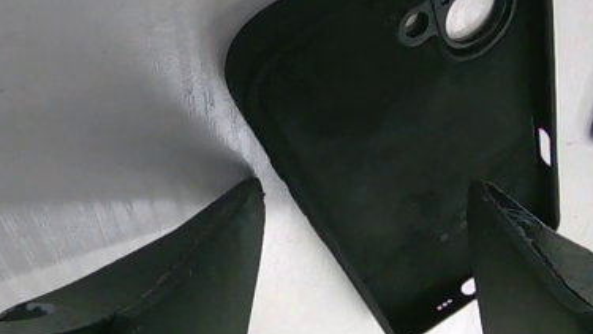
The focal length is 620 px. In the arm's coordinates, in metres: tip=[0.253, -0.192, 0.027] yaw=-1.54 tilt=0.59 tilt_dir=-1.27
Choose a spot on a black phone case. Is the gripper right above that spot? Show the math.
Black phone case: pixel (375, 113)
Going straight down, the gripper lands at: (347, 173)
Gap right in the image: about 0.009 m
Gap up in the image: about 0.017 m
Image right, in the arm's axes = (cos(yaw), sin(yaw)) = (cos(-1.54), sin(-1.54)) = (0.031, -1.000)
Image up, in the arm's axes = (-sin(yaw), cos(yaw)) = (1.000, 0.031)
Move = gap right * image right + gap up * image up = 0.009 * (0.031, -1.000) + 0.017 * (1.000, 0.031) = (0.017, -0.008) m
New position = tip + move = (0.253, -0.192) + (0.017, -0.008) = (0.270, -0.200) m
Length of the move = sqrt(0.017^2 + (-0.008)^2) = 0.019 m
Lined up (within 0.02 m)? 0.019 < 0.02, so yes
